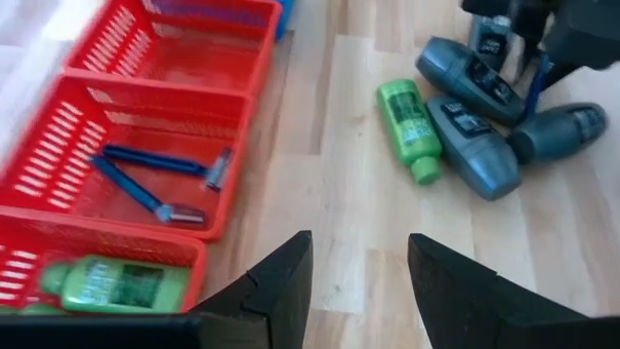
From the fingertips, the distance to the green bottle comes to 193 mm.
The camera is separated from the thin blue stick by 306 mm.
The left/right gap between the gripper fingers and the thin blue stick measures 178 mm right.
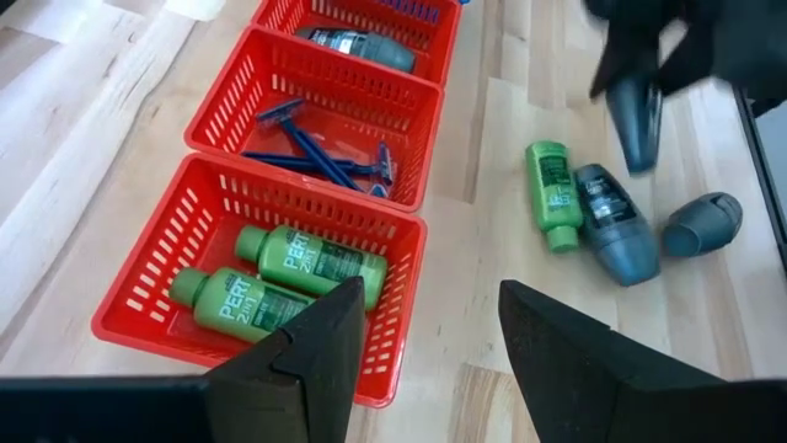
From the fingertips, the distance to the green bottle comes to 257 mm.
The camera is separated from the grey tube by 316 mm.
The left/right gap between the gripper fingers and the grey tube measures 37 mm left.
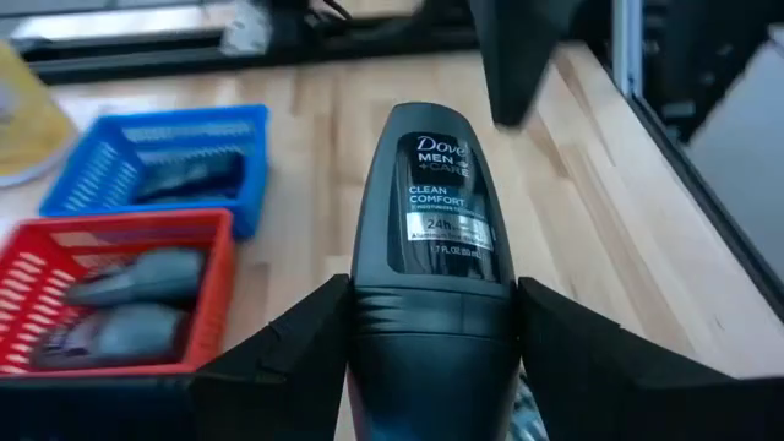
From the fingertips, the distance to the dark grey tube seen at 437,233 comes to 20 mm.
